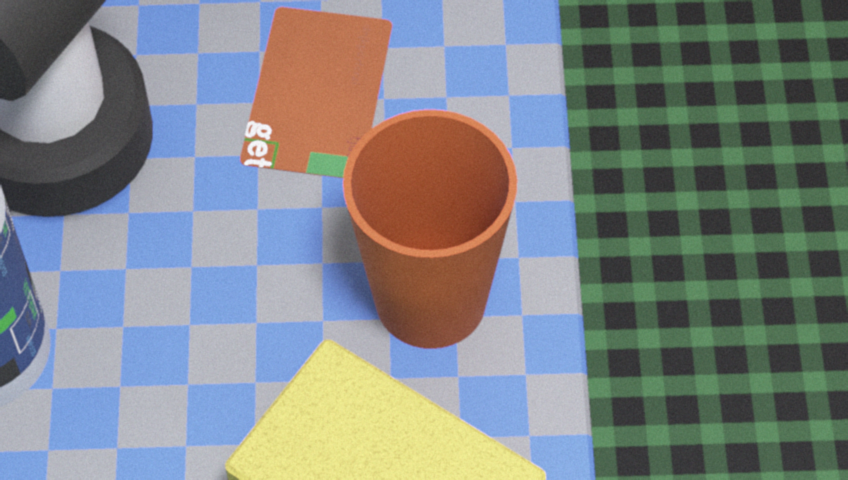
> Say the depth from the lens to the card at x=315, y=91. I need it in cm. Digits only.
92.8
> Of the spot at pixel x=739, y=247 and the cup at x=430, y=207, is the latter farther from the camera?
no
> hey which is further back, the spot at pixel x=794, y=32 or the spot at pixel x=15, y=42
spot at pixel x=794, y=32
